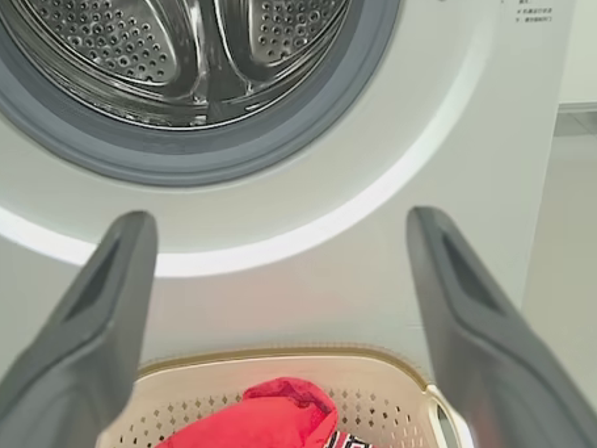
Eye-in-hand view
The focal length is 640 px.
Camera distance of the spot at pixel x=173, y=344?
59.2 cm
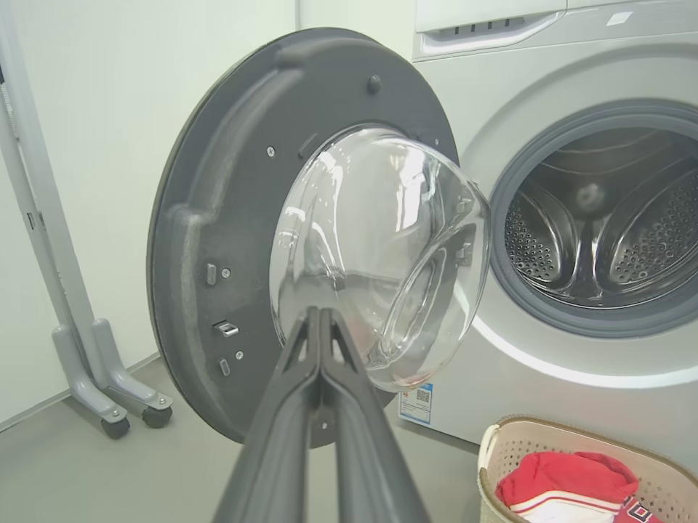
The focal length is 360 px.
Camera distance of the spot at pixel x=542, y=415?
62.7 cm
